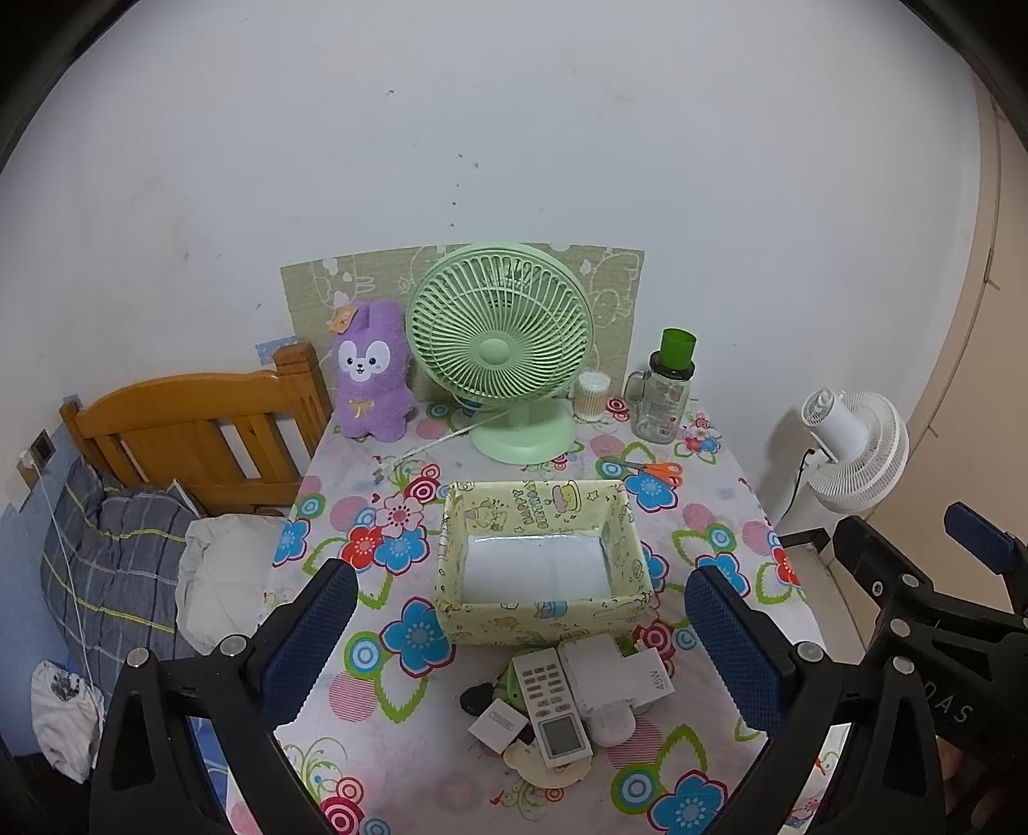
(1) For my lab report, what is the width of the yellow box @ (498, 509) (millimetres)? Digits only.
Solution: 199
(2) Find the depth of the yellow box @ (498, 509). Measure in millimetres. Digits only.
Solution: 448
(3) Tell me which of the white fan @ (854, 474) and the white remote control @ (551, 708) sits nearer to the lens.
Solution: white remote control
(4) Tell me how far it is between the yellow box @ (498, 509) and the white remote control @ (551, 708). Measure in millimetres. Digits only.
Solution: 228
